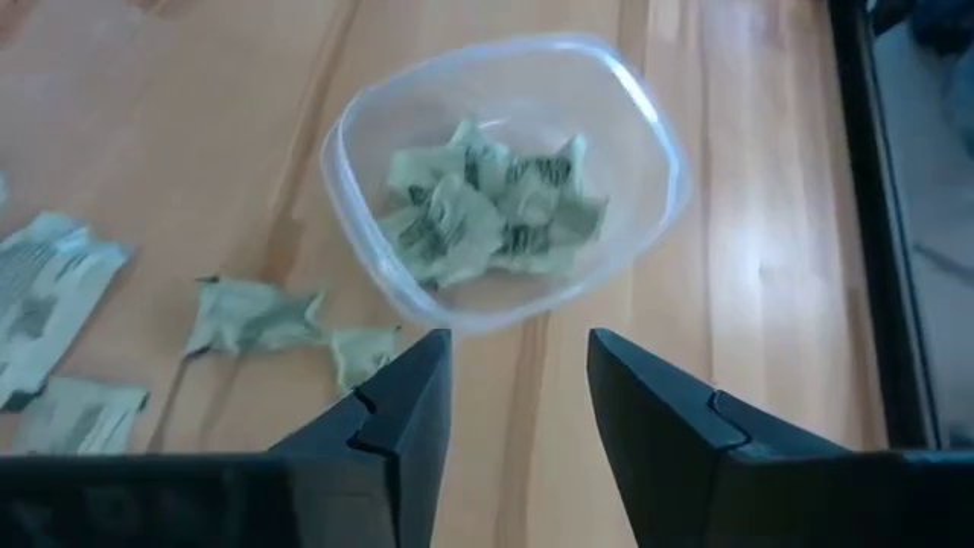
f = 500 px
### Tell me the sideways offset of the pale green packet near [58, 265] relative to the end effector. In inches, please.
Left 5.4 in

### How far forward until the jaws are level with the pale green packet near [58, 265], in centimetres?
~4.3 cm

